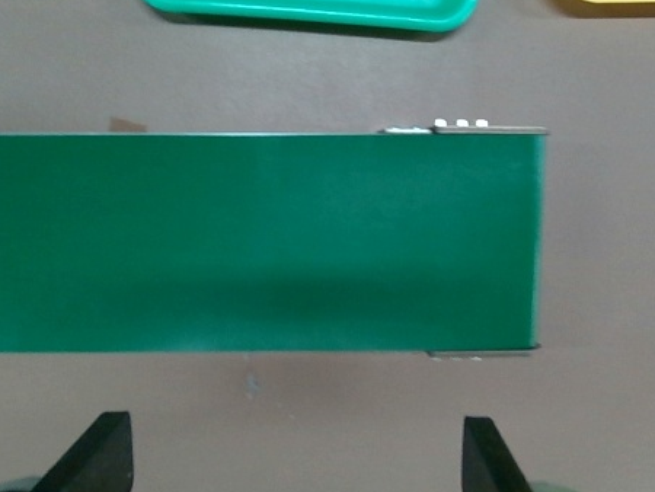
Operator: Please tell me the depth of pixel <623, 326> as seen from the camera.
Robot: Somewhere near 46.5 centimeters.
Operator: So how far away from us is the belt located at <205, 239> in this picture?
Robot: 38.0 centimeters or so.
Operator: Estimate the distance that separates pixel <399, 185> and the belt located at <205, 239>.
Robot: That's roughly 13.5 centimeters.
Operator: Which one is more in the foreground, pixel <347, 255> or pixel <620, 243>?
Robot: The nearer one is pixel <347, 255>.
